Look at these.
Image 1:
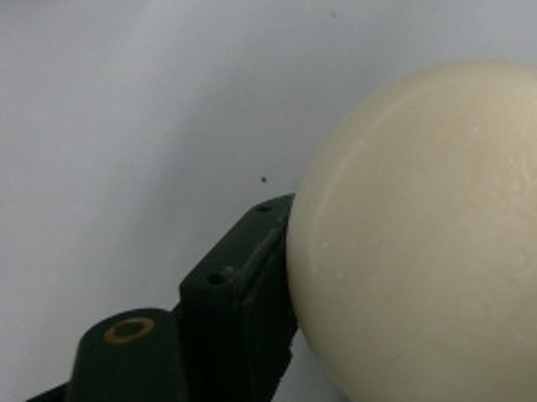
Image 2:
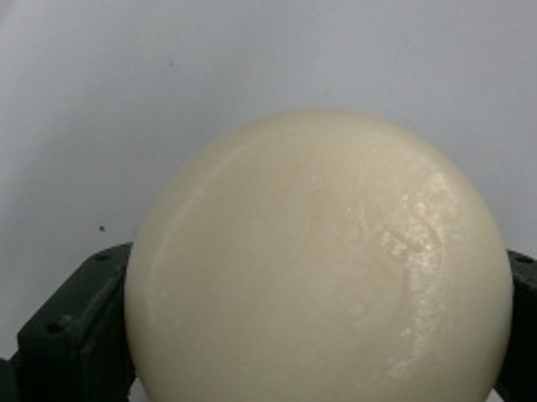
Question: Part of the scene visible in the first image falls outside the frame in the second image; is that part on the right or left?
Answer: left

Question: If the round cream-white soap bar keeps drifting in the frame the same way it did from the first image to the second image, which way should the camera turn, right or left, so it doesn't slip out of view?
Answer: left

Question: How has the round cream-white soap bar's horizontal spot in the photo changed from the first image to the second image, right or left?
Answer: left

